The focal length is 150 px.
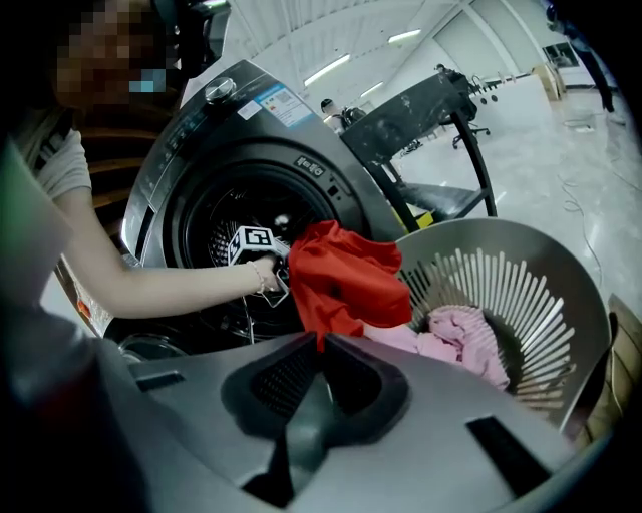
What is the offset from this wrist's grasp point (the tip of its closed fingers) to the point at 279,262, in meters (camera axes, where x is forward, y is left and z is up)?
(0.198, 0.084, 0.045)

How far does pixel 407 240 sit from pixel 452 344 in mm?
287

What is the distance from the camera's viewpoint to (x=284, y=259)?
0.988ft

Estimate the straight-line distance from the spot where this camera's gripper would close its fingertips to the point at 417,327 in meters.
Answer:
0.397

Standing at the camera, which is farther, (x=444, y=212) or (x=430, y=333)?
(x=444, y=212)

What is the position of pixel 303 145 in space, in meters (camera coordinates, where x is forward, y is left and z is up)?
(0.240, 0.037, 0.207)

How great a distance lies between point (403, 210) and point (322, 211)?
0.345 m

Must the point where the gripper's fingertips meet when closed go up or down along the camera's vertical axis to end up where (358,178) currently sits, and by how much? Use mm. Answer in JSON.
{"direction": "up", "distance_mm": 214}

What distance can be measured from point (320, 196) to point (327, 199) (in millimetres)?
16

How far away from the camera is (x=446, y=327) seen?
0.951ft

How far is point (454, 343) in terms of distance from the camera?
26.7 centimetres

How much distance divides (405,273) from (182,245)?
1.648 feet

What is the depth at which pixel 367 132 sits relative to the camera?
357mm

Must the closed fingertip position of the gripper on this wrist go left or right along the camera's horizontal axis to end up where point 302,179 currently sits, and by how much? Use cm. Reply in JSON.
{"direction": "left", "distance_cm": 3.4}

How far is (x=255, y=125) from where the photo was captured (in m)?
0.210

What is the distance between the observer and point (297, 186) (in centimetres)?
27.8

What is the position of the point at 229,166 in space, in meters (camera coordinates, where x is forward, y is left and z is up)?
(0.241, 0.183, 0.178)

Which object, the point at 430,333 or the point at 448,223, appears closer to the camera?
the point at 448,223

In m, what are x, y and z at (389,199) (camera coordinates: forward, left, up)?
(0.480, -0.229, 0.201)

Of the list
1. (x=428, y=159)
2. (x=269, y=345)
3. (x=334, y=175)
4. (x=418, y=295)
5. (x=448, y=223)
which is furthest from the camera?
(x=428, y=159)

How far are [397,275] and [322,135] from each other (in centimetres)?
31.9

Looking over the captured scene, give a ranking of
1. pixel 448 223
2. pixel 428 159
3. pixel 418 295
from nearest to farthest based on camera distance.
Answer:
pixel 448 223
pixel 418 295
pixel 428 159

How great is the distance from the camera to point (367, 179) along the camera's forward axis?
0.289 m

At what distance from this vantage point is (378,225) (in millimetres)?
323

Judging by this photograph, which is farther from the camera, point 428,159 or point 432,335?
point 428,159

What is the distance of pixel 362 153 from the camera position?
38.6 cm

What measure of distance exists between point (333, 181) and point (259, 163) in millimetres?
149
